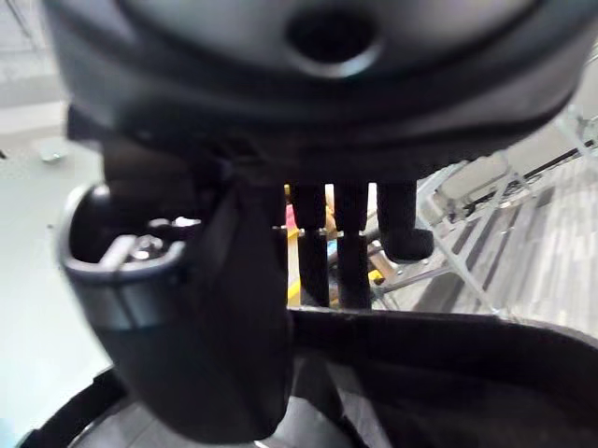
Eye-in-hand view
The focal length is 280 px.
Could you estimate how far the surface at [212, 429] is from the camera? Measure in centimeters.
around 6.4 centimetres
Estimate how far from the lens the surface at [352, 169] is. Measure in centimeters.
around 6.0 centimetres
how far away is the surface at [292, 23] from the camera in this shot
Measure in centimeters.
around 4.0 centimetres
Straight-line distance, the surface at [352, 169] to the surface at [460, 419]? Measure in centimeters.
around 9.2 centimetres
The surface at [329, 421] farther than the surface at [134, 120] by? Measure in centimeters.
around 4.6 centimetres
